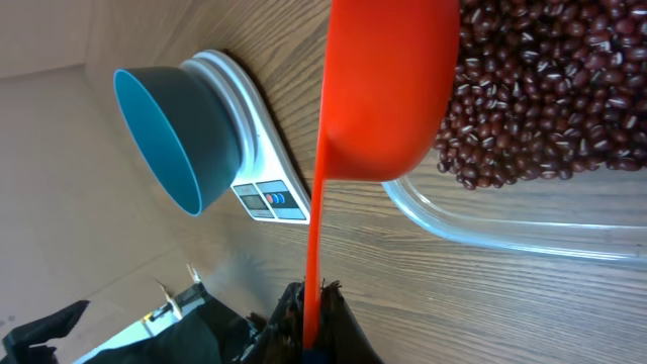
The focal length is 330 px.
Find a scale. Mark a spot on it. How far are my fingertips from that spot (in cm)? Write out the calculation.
Where the fingertips would meet: pixel (319, 301), depth: about 9.5 cm
Scale: pixel (268, 188), depth: about 39.2 cm
Forward = object depth - fingertip depth = 39.2 - 9.5 = 29.7 cm
Right of the fingertips: about -6.2 cm
Down from the fingertips: about -2.5 cm
Straight-line distance = sqrt(forward^2 + right^2 + down^2) = sqrt(29.7^2 + (-6.2)^2 + (-2.5)^2) = 30.4 cm
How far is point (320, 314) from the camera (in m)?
0.077
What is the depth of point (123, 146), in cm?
103.1
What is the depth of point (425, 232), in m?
0.270
